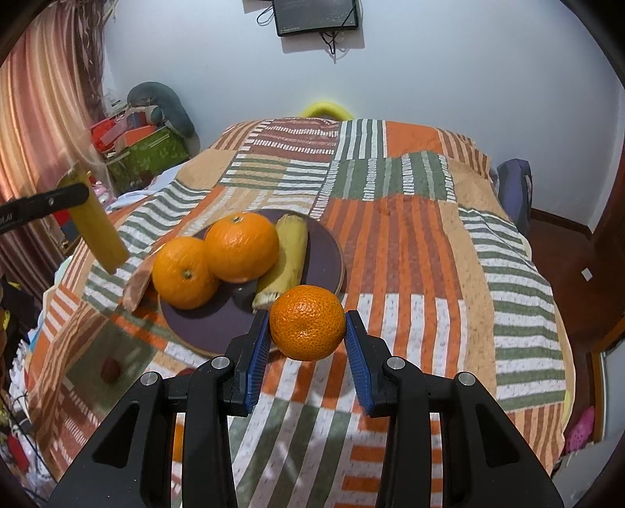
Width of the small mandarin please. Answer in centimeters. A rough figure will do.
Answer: 3 cm
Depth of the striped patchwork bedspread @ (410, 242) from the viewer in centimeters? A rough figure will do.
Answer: 26 cm
